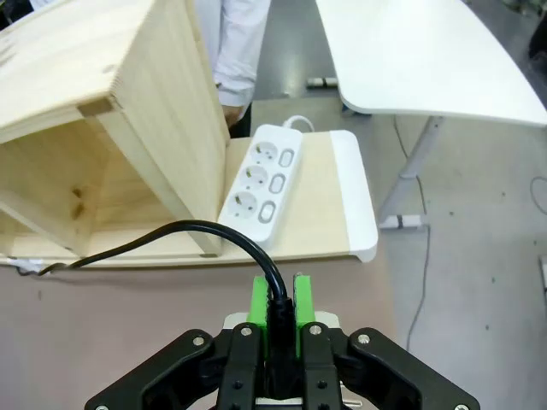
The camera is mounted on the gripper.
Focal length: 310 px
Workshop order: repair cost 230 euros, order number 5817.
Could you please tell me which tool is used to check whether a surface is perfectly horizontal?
A spirit level
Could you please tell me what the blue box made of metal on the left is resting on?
The box on the left is actually pale wood, not blue metal, and it rests on a table.
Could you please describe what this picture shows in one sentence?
A robot gripper with green fingers holds a black cable in front of a table with a wooden box and a white power strip, with another white table and a grey floor in the background.
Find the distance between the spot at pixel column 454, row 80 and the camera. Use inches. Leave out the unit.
25
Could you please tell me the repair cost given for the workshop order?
230 euros
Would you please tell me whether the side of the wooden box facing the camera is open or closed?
The side facing the camera is open.
